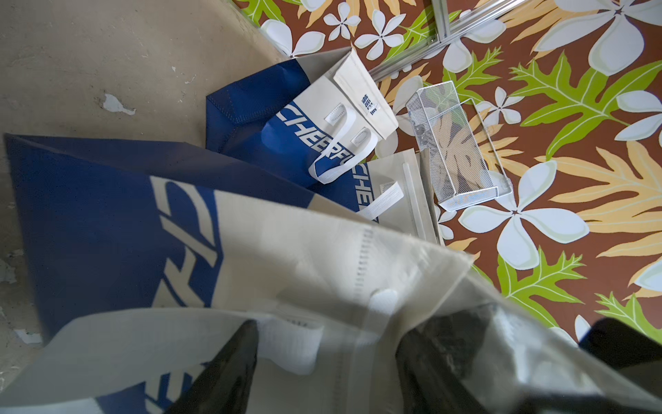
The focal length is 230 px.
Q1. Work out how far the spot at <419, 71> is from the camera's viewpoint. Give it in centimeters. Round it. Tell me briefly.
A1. The spot at <419, 71> appears at a camera distance of 72 cm.

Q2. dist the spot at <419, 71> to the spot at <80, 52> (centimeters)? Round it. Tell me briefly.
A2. The 3D distance between the spot at <419, 71> and the spot at <80, 52> comes to 76 cm.

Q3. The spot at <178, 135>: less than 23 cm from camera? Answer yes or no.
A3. no

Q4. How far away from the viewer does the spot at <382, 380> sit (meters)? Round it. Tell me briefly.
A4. Seen from the camera, the spot at <382, 380> lies at a depth of 0.09 m.

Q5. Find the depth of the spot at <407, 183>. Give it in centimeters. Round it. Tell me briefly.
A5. The depth of the spot at <407, 183> is 40 cm.

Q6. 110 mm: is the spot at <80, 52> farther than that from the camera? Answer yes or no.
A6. yes

